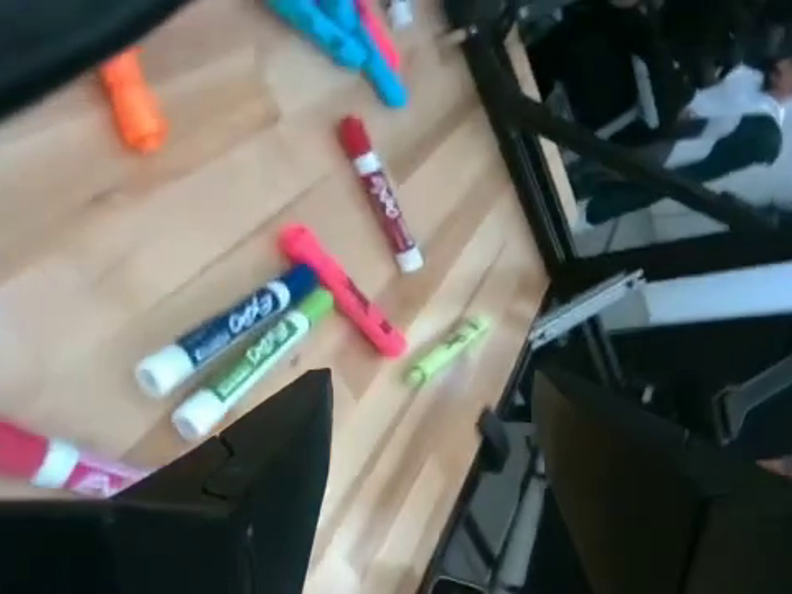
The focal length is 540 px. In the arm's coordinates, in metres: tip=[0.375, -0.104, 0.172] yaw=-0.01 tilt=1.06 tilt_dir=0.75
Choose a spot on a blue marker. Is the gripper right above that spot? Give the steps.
Blue marker: pixel (167, 368)
Where the gripper would land: (63, 430)
Offset right in the picture ≈ 0.032 m
Offset up in the picture ≈ 0.028 m
Picture right, in the arm's axes = (cos(yaw), sin(yaw)) = (cos(-0.01), sin(-0.01)) = (1.000, -0.010)
Picture up, in the arm's axes = (-sin(yaw), cos(yaw)) = (0.010, 1.000)
Move = offset right × picture right + offset up × picture up = 0.032 × (1.000, -0.010) + 0.028 × (0.010, 1.000) = (0.032, 0.028) m
Target = tip + move = (0.375, -0.104) + (0.032, 0.028) = (0.407, -0.076) m
Length of the move = √(0.032² + 0.028²) = 0.043 m
Lined up (within 0.02 m)? 0.043 ≥ 0.02, so no
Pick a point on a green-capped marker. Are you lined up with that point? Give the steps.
Green-capped marker: pixel (197, 414)
Where the gripper would land: (63, 430)
Offset right in the picture ≈ 0.050 m
Offset up in the picture ≈ 0.009 m
Picture right, in the arm's axes = (cos(yaw), sin(yaw)) = (cos(-0.01), sin(-0.01)) = (1.000, -0.010)
Picture up, in the arm's axes = (-sin(yaw), cos(yaw)) = (0.010, 1.000)
Move = offset right × picture right + offset up × picture up = 0.050 × (1.000, -0.010) + 0.009 × (0.010, 1.000) = (0.050, 0.008) m
Target = tip + move = (0.375, -0.104) + (0.050, 0.008) = (0.425, -0.096) m
Length of the move = √(0.050² + 0.008²) = 0.051 m
Lined up (within 0.02 m)? 0.051 ≥ 0.02, so no
